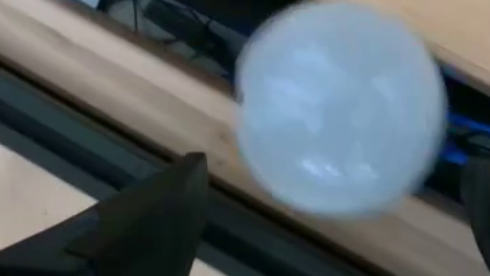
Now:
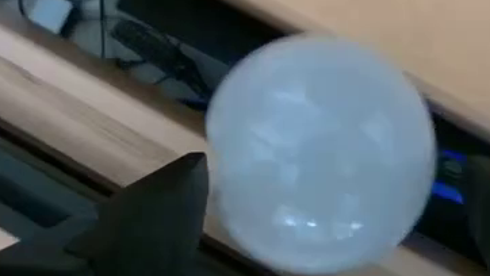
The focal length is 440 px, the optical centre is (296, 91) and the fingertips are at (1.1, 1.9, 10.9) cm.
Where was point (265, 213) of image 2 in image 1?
[286, 162]
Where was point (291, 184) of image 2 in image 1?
[308, 136]
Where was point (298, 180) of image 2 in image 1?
[313, 133]
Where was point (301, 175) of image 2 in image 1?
[316, 128]
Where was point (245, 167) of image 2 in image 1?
[270, 119]
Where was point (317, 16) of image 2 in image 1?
out of view
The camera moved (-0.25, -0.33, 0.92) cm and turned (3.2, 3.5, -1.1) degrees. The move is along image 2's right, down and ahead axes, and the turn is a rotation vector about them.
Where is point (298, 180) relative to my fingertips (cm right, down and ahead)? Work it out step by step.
In image 1: (313, 133)
Lens distortion: small
Corrected for the turn = (313, 133) rotated by (-3.2, -3.5, 1.1) degrees = (285, 158)
Shift in y = 158 − 180 = -22 px
Pixels from centre = 158 − 91 = 67 px
Depth = (focal length × move down − pixels from centre × move ahead) / shift = (440 × (-0.33) − 67 × 0.92) / (-22) = (-145.2 − 61.64) / (-22) = -206.84 / (-22) = 9.4 cm
Right of the camera = (x − centre x) × depth / focal length = (298 − 296) × 9.4 / 440 = 0.0 cm
Down from the camera = (y − centre y) × depth / focal length = (180 − 91) × 9.4 / 440 = 1.9 cm
Offset = (right, down, depth) − fingertips = (0.0, 1.9, 9.4) − (1.1, 1.9, 10.9) = (-1.1, 0.0, -1.5) cm
Would closing now pinch that exact spot? yes
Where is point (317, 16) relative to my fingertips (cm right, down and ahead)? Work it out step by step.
In image 1: out of view, so can't triangulate
Estimated depth ≈ 11.5 cm
Right of the camera = (x − centre x) × depth / focal length = (317 − 296) × 11.5 / 440 = 0.5 cm
Down from the camera = (y − centre y) × depth / focal length = (16 − 91) × 11.5 / 440 = -2.0 cm
Offset = (right, down, depth) − fingertips = (0.5, -2.0, 11.5) − (1.1, 1.9, 10.9) = (-0.6, -3.9, 0.6) cm
Would closing now pinch that exact spot? no
